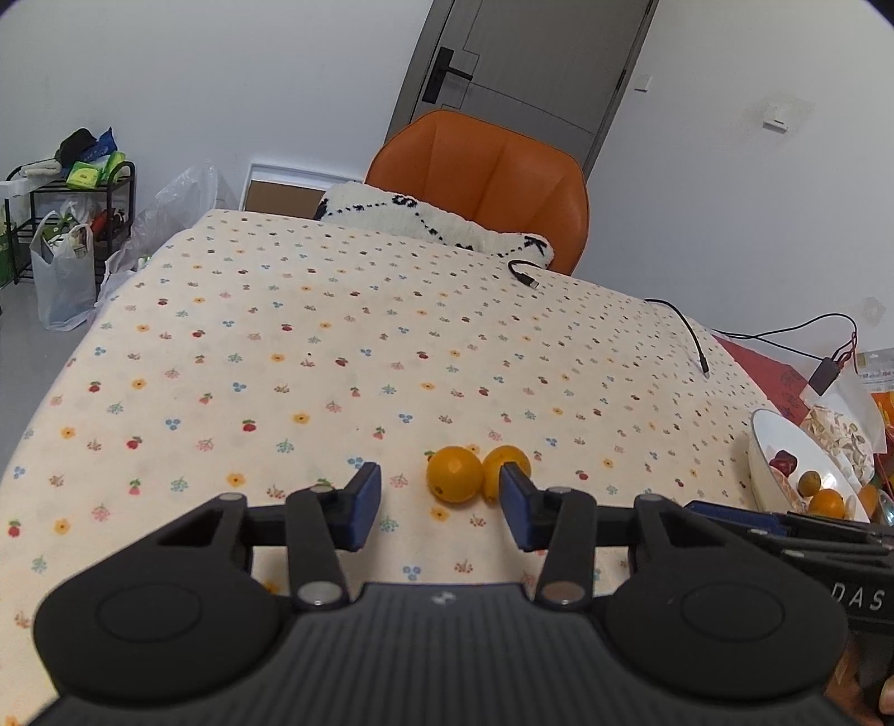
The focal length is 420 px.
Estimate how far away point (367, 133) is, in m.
1.384
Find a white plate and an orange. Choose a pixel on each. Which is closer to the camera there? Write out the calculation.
White plate: at (774, 434), depth ≈ 31.1 cm
Orange: at (454, 474), depth ≈ 17.3 cm
Comparison: 17.3 < 31.1
Closer: orange
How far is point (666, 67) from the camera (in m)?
1.140
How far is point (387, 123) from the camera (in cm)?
137.3
